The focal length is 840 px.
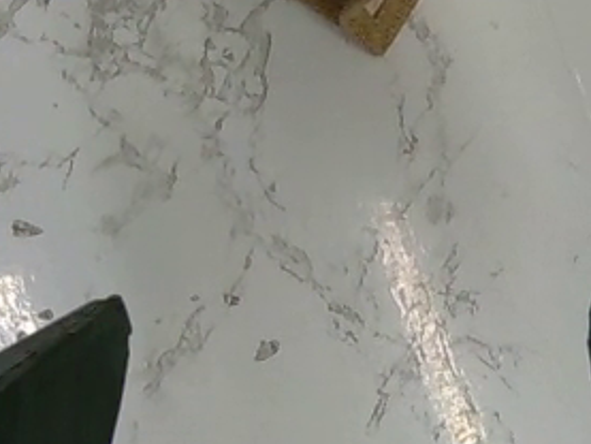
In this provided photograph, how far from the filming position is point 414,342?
35.2 centimetres

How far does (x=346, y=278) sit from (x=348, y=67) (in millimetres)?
88

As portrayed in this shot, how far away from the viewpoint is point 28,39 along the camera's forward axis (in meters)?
0.325

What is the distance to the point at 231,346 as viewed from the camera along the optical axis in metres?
0.339

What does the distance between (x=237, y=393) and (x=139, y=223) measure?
7.8cm

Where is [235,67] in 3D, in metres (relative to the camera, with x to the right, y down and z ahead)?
(-0.024, -0.062, 0.338)

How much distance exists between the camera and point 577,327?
0.364 m

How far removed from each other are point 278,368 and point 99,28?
0.497ft

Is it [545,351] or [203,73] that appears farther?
[545,351]

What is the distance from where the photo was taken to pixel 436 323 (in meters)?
0.353

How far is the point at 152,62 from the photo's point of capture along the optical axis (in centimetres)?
33.3

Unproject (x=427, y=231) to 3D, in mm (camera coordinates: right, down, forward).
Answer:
(56, 4, 352)

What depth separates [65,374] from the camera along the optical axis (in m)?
0.121

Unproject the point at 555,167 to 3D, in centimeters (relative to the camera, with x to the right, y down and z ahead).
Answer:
(11.5, -2.4, 36.2)

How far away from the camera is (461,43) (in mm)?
354

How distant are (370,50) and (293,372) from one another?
13.7cm

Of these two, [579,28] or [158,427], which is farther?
[579,28]

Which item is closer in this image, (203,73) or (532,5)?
(203,73)

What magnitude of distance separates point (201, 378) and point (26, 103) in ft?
0.413

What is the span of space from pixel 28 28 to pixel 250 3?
8.6 cm

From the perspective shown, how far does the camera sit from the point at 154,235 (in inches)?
13.14
